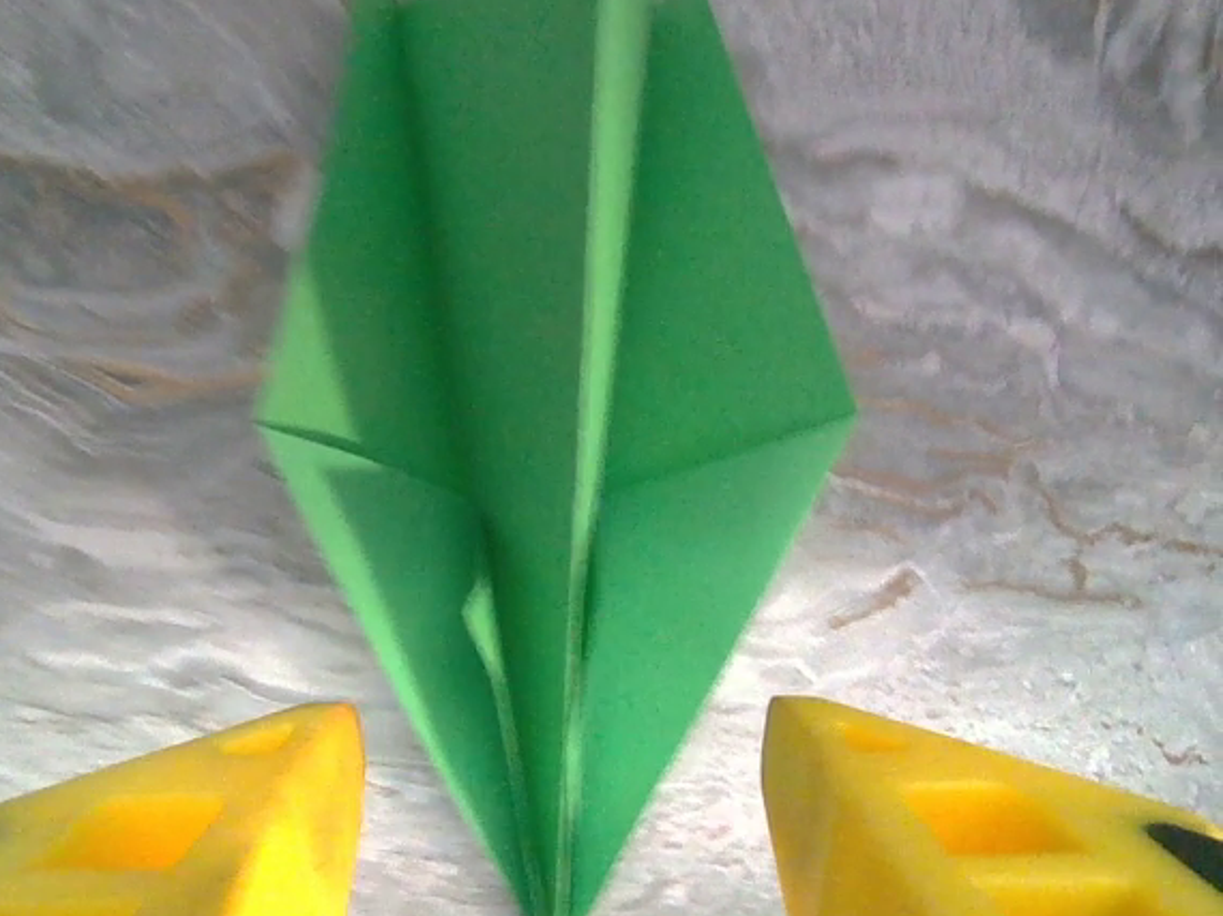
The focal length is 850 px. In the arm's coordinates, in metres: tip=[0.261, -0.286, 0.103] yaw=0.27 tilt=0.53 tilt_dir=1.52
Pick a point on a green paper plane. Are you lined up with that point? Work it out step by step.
Green paper plane: pixel (558, 408)
Going straight down, the gripper lands at: (493, 635)
Gap right in the image ≈ 0.010 m
Gap up in the image ≈ 0.042 m
Image right, in the arm's axes = (cos(yaw), sin(yaw)) = (cos(0.27), sin(0.27)) = (0.964, 0.267)
Image up, in the arm's axes = (-sin(yaw), cos(yaw)) = (-0.267, 0.964)
Move = gap right · image right + gap up · image up = 0.010 · (0.964, 0.267) + 0.042 · (-0.267, 0.964) = (-0.002, 0.043) m
Target = tip + move = (0.261, -0.286) + (-0.002, 0.043) = (0.259, -0.243) m
Distance to move = √((-0.002)² + 0.043²) = 0.043 m
Lined up (within 0.02 m)? 0.043 ≥ 0.02, so no
